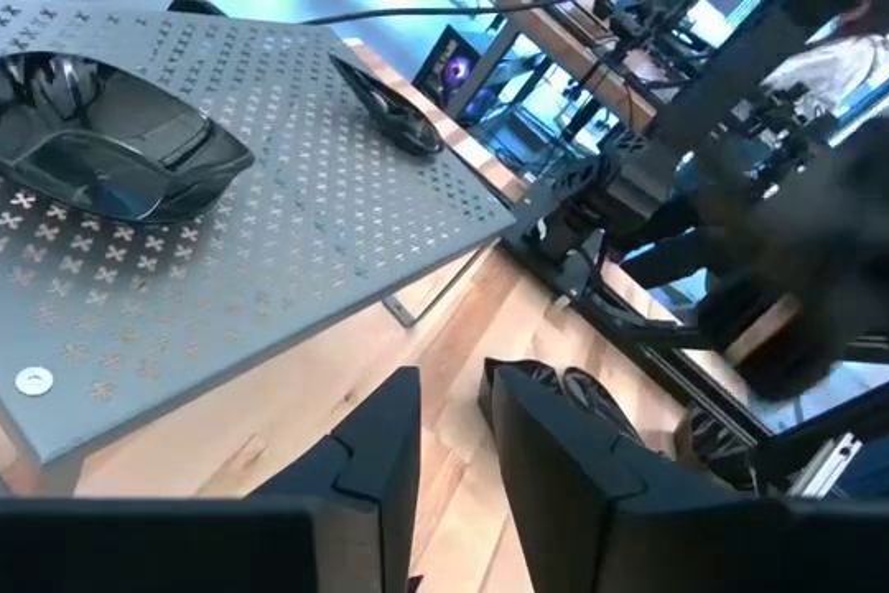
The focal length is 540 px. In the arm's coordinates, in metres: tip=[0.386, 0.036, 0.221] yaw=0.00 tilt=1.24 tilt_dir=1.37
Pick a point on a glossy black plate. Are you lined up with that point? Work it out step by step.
Glossy black plate: at (55, 117)
Spot straight below the gripper: (299, 562)
Gap right in the image ≈ -0.124 m
Gap up in the image ≈ 0.112 m
Image right, in the arm's axes = (cos(yaw), sin(yaw)) = (cos(0.00), sin(0.00)) = (1.000, 0.000)
Image up, in the arm's axes = (-sin(yaw), cos(yaw)) = (0.000, 1.000)
Move = gap right * image right + gap up * image up = -0.124 * (1.000, 0.000) + 0.112 * (0.000, 1.000) = (-0.124, 0.112) m
Goal = tip + move = (0.386, 0.036) + (-0.124, 0.112) = (0.262, 0.148) m
Distance to move = sqrt((-0.124)^2 + 0.112^2) = 0.167 m
Lined up (within 0.02 m)? 0.167 >= 0.02, so no
